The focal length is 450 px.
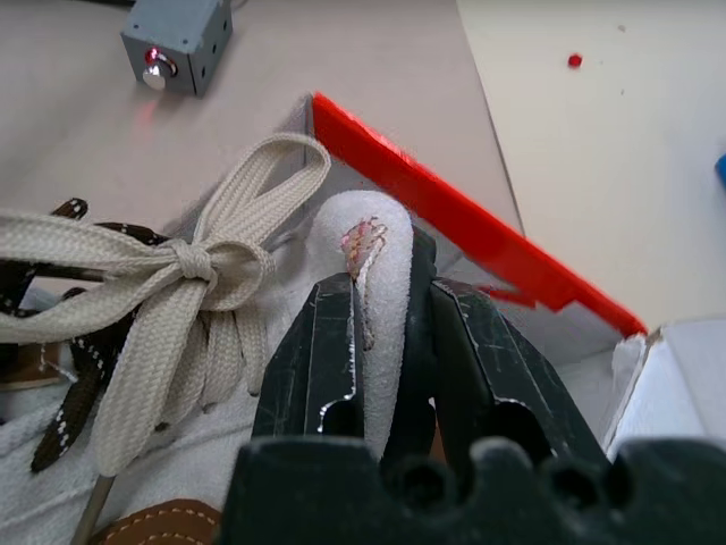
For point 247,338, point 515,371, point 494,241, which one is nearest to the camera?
point 515,371

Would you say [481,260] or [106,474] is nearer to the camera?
[106,474]

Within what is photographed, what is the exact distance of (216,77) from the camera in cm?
26.0

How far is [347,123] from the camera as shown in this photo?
14.6 centimetres

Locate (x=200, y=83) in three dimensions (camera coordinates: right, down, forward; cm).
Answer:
(-8.7, -10.6, 24.8)

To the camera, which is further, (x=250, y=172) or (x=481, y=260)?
(x=481, y=260)

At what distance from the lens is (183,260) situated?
0.315 feet

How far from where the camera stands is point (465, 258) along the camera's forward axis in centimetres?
16.3

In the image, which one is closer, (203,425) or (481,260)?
(203,425)

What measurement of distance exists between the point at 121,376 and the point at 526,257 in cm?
12.2

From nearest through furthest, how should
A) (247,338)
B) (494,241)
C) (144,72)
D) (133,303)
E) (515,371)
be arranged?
(515,371)
(133,303)
(247,338)
(494,241)
(144,72)

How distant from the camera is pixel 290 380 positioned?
0.216ft

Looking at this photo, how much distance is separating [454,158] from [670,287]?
142 millimetres

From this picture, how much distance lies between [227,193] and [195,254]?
2.1cm

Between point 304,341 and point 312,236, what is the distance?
4.5cm

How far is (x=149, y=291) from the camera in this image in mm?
94

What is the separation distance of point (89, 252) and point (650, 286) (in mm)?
270

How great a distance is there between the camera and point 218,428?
0.111 m

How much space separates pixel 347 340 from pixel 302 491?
0.025m

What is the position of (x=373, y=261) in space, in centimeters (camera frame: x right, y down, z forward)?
(0.3, -0.2, 9.0)

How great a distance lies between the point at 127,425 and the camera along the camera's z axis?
8.8 cm

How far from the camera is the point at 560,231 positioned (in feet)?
0.834

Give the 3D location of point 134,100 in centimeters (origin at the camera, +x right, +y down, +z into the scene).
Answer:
(-12.2, -9.5, 24.4)
